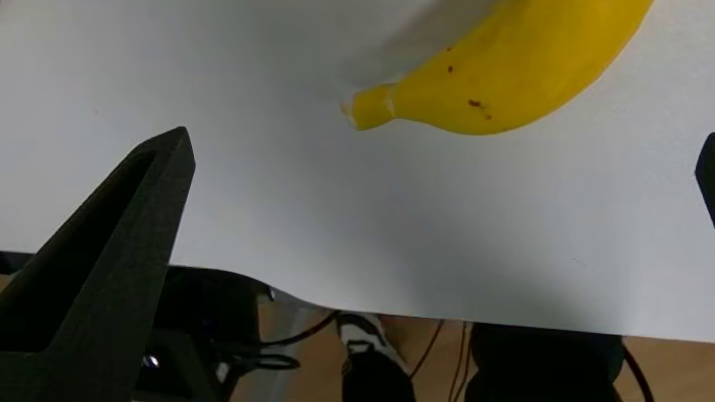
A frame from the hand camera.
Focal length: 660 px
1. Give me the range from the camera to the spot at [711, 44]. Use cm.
The spot at [711, 44] sits about 19.9 centimeters away.
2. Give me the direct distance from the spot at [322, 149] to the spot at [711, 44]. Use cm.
The distance is about 14.5 centimeters.
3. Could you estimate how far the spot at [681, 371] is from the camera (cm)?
121.1 centimeters or so.
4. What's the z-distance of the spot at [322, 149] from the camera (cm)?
It's 26.8 centimeters away.
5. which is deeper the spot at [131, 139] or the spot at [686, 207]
It's the spot at [131, 139].
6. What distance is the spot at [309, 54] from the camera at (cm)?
Maybe 23.8 centimeters.
